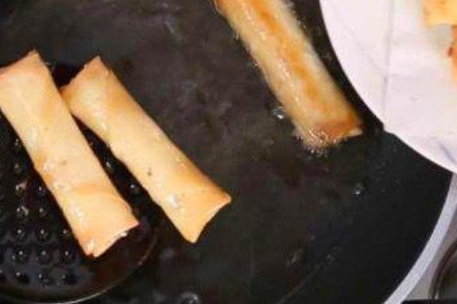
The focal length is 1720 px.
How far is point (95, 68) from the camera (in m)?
0.79
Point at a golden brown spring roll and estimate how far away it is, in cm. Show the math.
Location: (61, 153)
Edge pixels: (10, 66), (113, 242)
Size in pixels = sqrt((113 - 10)^2 + (242 - 66)^2) = 204 px
Real size: about 9.2 cm
Distance from the camera = focal length * real size / size in pixels = 1720 * 9.2 / 204 = 77.6 cm
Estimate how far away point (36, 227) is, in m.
0.78
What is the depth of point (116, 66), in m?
0.82
